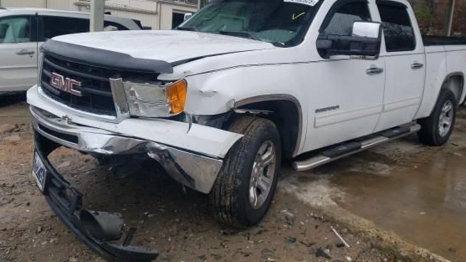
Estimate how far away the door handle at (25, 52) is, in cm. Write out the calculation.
Edges: (16, 52), (34, 52)
True size ≈ 29.8 cm
Size in pixels = 34 - 16 = 18 px
Focal length ≈ 440 px
Depth = focal length · true size / size in pixels = 440 · 29.8 / 18 = 728.4 cm
